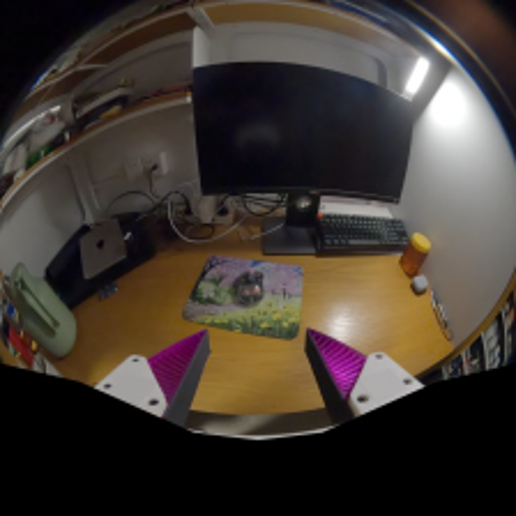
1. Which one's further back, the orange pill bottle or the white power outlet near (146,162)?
white power outlet
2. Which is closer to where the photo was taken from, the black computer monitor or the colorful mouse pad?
black computer monitor
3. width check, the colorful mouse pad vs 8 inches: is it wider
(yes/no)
yes
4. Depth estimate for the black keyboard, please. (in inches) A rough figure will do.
22
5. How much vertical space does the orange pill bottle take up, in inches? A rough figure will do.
5
